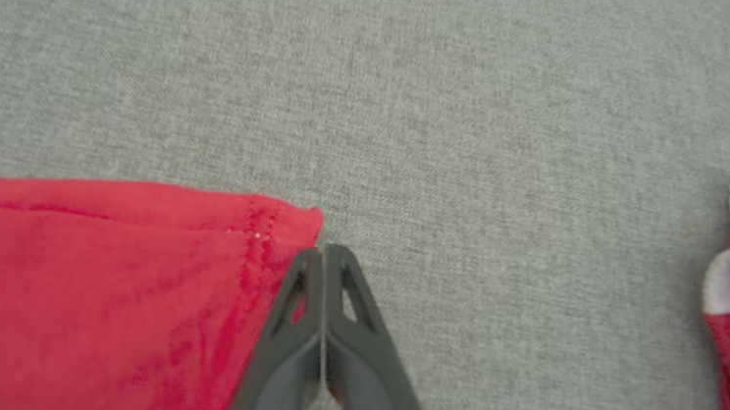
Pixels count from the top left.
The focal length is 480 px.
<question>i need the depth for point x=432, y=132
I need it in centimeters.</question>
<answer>15cm</answer>
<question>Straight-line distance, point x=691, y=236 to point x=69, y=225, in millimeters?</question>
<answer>176mm</answer>
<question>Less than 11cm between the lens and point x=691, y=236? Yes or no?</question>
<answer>no</answer>
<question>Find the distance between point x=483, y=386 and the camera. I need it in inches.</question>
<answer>5in</answer>
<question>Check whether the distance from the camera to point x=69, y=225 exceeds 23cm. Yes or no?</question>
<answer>no</answer>
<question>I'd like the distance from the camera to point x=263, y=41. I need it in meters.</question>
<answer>0.14m</answer>
